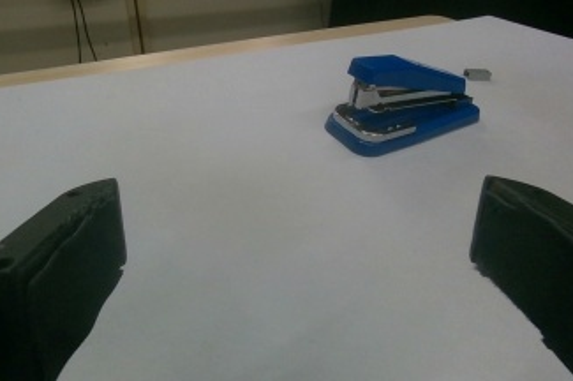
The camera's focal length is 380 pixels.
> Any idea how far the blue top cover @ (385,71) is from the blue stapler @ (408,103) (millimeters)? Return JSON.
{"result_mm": 45}
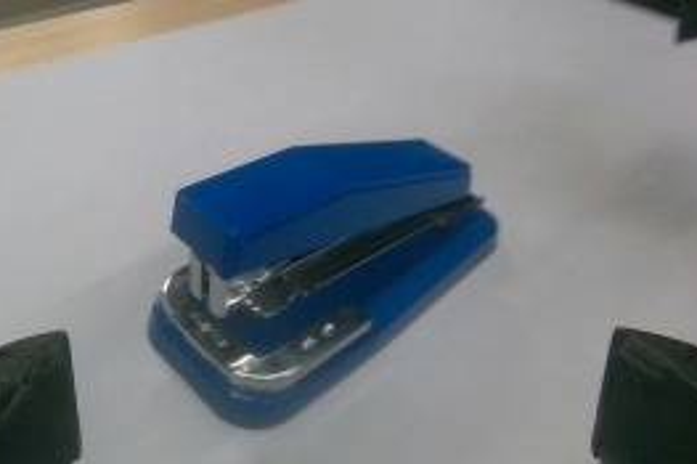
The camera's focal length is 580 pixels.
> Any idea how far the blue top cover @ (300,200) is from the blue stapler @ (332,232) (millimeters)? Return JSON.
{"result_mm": 17}
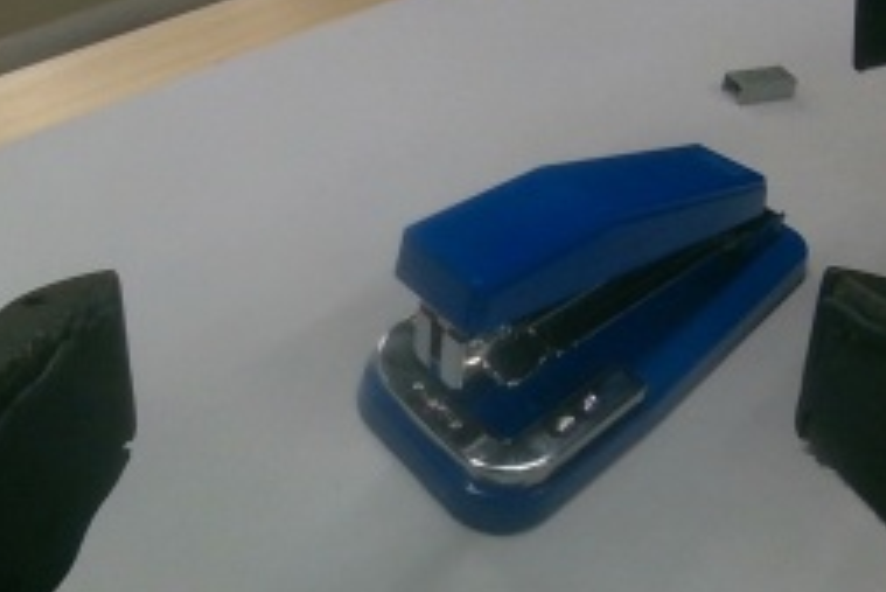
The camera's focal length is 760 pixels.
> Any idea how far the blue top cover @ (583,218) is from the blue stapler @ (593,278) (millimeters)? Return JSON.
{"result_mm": 14}
